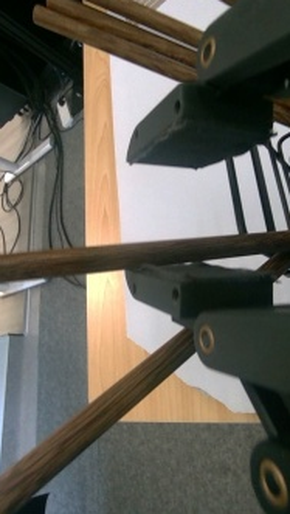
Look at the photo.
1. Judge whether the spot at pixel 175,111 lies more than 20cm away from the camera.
No.
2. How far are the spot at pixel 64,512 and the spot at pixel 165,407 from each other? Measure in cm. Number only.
127.0
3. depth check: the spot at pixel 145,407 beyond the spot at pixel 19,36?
No.
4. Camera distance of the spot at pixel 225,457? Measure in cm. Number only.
90.3
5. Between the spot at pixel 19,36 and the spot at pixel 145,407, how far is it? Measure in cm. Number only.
165.8
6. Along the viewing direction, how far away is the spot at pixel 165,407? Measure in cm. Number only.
31.1
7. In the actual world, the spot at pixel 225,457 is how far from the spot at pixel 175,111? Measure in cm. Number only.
101.7
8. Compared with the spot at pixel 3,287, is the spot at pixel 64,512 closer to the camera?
Yes.
